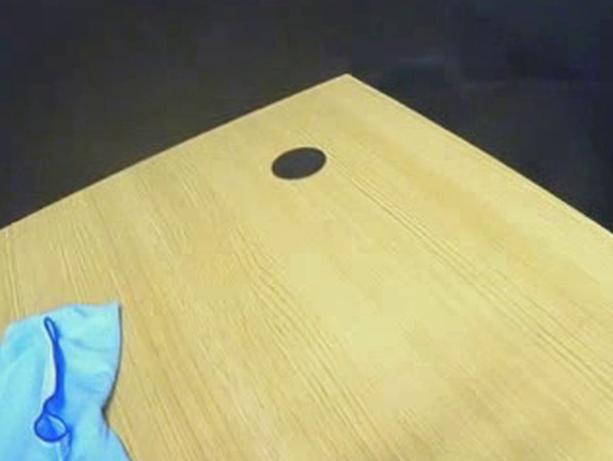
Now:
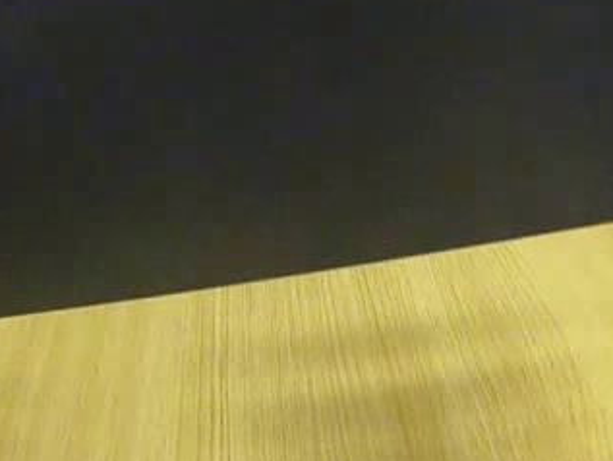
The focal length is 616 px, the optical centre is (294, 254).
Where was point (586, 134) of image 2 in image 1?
[179, 67]
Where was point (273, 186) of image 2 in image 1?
[9, 148]
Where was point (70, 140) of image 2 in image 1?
out of view
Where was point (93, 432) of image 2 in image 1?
out of view
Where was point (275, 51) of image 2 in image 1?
out of view
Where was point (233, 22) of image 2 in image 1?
out of view
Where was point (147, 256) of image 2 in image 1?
out of view
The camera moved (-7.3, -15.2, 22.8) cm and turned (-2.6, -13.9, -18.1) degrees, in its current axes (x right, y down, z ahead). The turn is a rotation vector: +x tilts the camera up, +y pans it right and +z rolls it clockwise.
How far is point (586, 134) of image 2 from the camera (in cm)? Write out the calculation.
In image 1: (179, 67)
Lens distortion: too large to triangulate
Depth by eye ≈ 32.3 cm
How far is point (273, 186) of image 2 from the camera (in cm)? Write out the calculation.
In image 1: (9, 148)
Lens distortion: too large to triangulate
Depth by eye ≈ 33.6 cm
